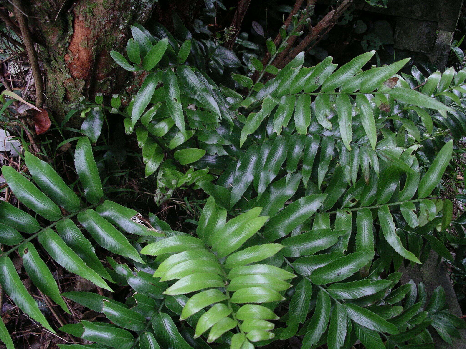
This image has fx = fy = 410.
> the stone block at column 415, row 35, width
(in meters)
0.18
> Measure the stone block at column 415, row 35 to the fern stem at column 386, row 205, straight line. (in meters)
1.16
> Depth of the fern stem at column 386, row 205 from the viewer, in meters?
0.91
